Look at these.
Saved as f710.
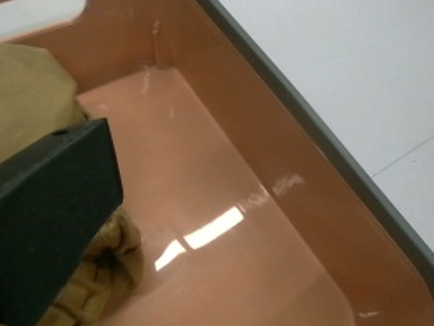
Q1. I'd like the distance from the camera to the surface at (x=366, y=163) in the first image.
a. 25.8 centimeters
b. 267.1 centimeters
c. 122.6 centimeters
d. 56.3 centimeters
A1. a

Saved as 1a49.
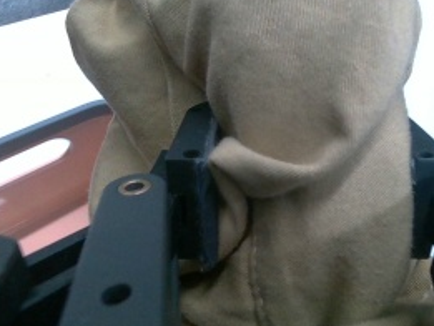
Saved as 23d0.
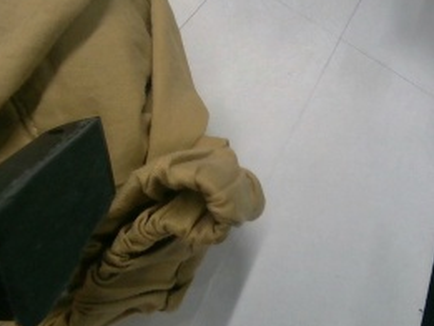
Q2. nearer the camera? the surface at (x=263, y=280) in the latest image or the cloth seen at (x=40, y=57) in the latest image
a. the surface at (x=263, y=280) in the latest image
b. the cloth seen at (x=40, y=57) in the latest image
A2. b

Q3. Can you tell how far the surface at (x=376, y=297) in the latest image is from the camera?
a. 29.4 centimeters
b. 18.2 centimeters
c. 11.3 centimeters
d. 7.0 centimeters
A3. b

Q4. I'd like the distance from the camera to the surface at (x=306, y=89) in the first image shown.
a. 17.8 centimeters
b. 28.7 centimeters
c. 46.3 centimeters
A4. b

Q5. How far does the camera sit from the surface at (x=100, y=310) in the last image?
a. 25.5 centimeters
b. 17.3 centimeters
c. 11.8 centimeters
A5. c

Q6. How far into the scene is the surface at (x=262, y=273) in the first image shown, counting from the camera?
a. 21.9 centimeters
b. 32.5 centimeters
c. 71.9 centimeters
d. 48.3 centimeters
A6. a

